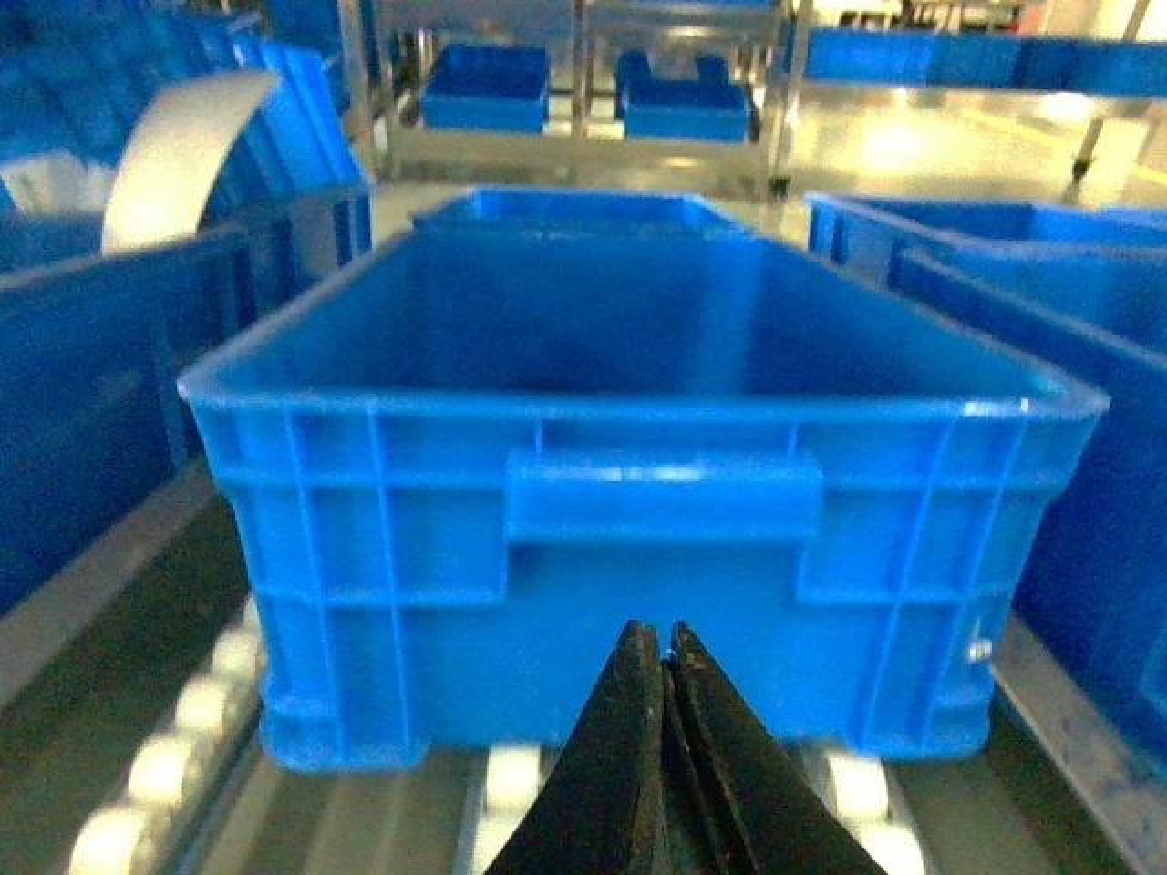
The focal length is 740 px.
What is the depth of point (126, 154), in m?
0.558
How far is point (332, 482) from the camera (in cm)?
24.0
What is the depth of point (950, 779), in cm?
32.2
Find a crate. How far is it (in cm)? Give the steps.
Location: (496, 447)
Edge pixels: (235, 505), (1064, 485)
Apparent size = √((1064 - 235)² + (505 - 485)²) = 829 px
Actual size ≈ 29.0 cm
Distance from the camera = focal length × actual size / apparent size = 740 × 29.0 / 829 = 25.9 cm
